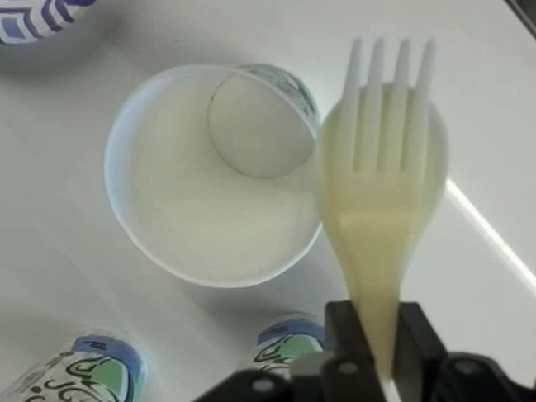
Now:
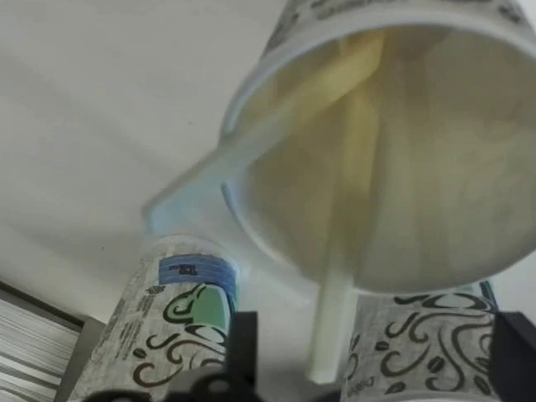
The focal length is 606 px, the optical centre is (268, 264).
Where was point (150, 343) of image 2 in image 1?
[47, 384]
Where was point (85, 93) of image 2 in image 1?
[42, 190]
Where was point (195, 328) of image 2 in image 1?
[90, 383]
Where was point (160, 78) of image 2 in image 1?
[98, 182]
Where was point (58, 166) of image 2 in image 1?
[11, 251]
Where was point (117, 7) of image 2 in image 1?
[75, 127]
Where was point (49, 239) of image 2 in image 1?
out of view
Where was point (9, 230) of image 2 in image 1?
out of view
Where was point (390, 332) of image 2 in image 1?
hidden
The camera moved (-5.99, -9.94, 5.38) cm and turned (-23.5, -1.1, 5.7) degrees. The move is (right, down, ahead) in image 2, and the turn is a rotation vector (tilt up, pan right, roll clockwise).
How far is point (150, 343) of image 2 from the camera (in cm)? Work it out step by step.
In image 1: (47, 384)
Lens distortion: small
With the camera's turn undone = (47, 384) rotated by (23.5, 1.1, -5.7) degrees = (61, 153)
Shift in y = 153 - 343 = -190 px
Pixels from centre = 153 - 264 = -111 px
Depth = (focal length · move down - pixels from centre · move ahead) / shift = (606 · (-9.94) - (-111) · 5.38) / (-190) = (-6023.64 - (-597.18)) / (-190) = -5426.46 / (-190) = 28.6 cm
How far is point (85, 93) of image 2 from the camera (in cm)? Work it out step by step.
In image 1: (42, 190)
Lens distortion: small
With the camera's turn undone = (42, 190) rotated by (23.5, 1.1, -5.7) degrees = (4, -63)
Shift in y = -63 - 93 = -156 px
Pixels from centre = -63 - 264 = -327 px
Depth = (focal length · move down - pixels from centre · move ahead) / shift = (606 · (-9.94) - (-327) · 5.38) / (-156) = (-6023.64 - (-1759.26)) / (-156) = -4264.38 / (-156) = 27.3 cm
